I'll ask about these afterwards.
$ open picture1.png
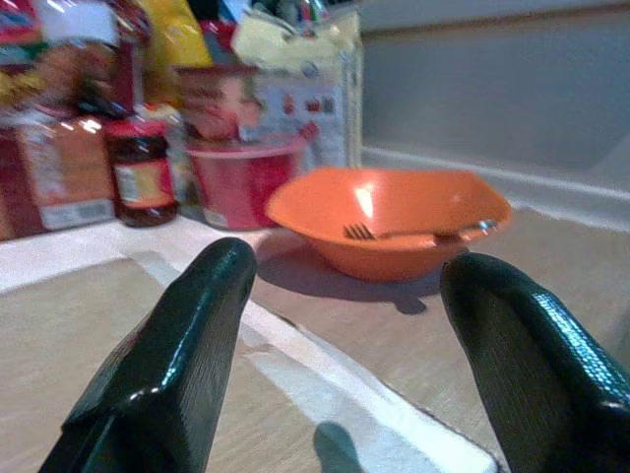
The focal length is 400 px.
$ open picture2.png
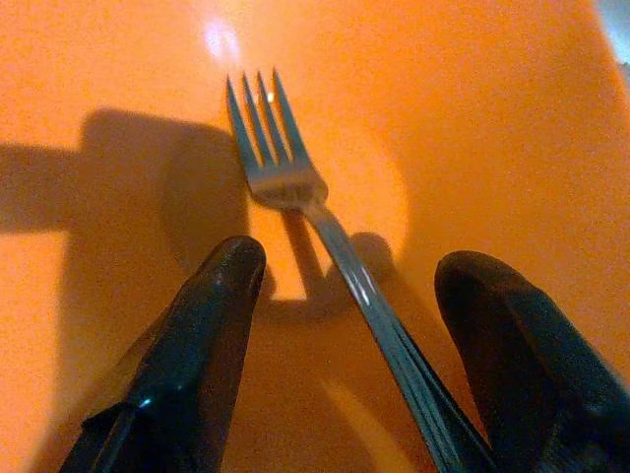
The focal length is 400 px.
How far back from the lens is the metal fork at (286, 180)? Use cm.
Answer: 13.6
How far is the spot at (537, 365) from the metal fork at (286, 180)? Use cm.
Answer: 9.5
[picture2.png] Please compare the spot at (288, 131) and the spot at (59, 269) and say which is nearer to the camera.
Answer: spot at (59, 269)
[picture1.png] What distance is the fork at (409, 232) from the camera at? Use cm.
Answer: 36.8
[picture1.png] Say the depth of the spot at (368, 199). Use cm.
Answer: 39.2
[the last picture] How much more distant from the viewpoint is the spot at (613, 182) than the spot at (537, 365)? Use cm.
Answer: 4.8
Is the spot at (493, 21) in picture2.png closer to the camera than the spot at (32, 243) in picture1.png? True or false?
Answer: True.
